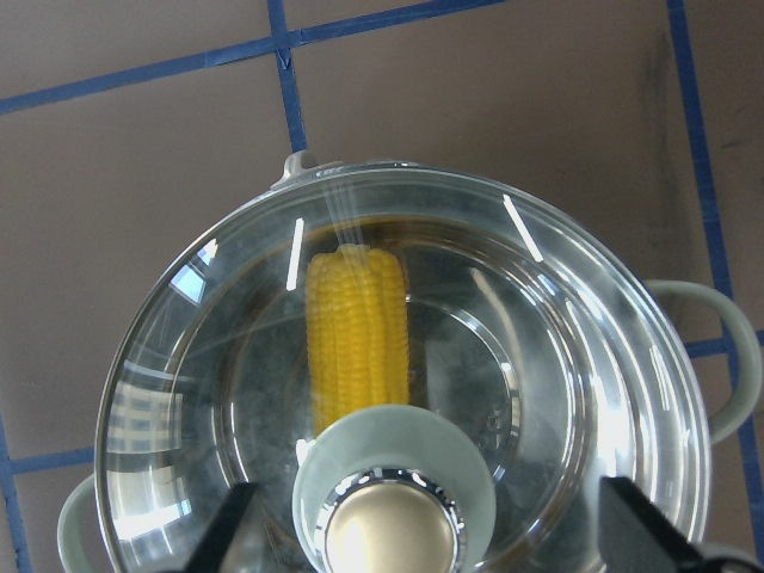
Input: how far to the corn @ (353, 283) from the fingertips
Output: 4.6 in
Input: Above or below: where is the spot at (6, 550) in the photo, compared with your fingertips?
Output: Below
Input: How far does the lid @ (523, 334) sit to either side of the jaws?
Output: Right: 2.3 in
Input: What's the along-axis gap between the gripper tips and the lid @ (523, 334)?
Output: 4.7 in
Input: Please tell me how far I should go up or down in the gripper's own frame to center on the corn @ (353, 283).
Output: Up: 2.0 in
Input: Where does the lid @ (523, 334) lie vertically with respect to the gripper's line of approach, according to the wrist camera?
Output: Up: 0.9 in
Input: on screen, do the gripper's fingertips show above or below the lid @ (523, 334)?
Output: Below
